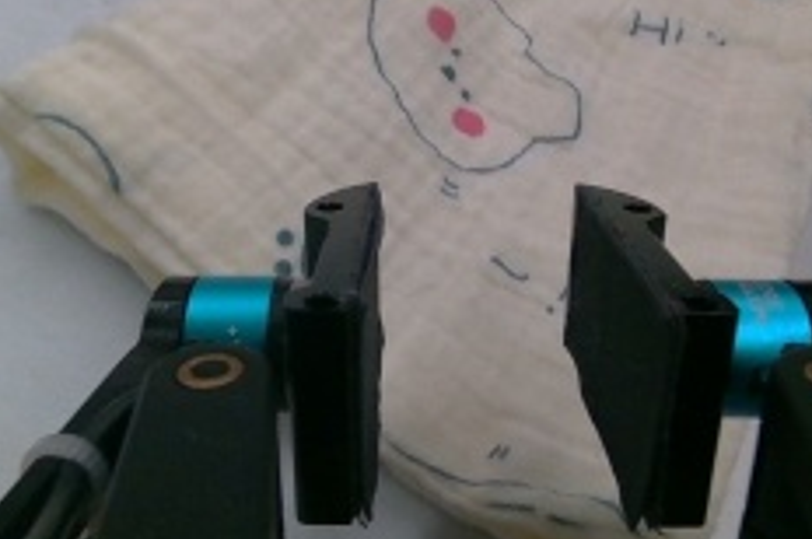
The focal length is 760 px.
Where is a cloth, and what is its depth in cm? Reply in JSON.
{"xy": [540, 12], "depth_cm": 20.0}
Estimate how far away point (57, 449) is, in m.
0.063
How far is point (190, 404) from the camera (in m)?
0.064
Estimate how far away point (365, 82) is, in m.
0.161
